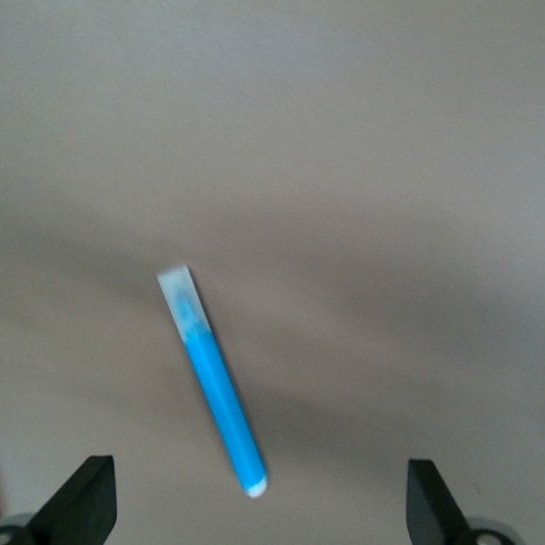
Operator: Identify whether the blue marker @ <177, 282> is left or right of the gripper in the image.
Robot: left
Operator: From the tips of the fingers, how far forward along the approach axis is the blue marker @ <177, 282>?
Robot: 88 mm
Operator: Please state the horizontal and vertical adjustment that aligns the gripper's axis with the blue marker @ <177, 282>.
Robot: left: 48 mm and up: 54 mm
